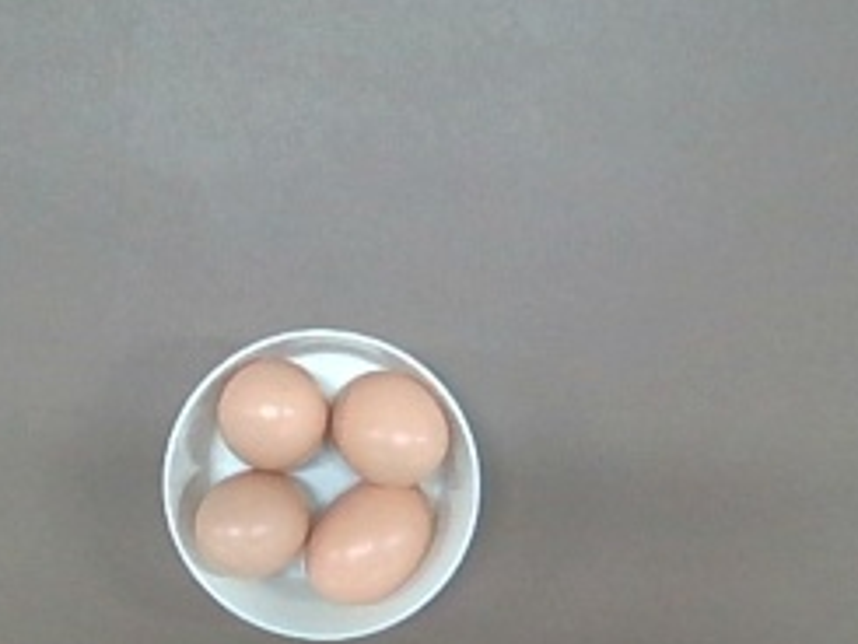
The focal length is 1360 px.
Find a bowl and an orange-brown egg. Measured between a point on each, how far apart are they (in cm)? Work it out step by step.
Bowl: pixel (281, 603), depth ~ 52.7 cm
Orange-brown egg: pixel (250, 526), depth ~ 50.7 cm
Difference across the image ~ 3.3 cm
Depth difference = 52.7 - 50.7 = 2.0 cm
Straight-line distance = sqrt(difference across the image**2 + depth difference**2) = sqrt(3.3**2 + 2.0**2) = 3.9 cm
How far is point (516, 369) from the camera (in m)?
0.55
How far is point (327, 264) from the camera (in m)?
0.54
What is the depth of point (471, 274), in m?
0.54
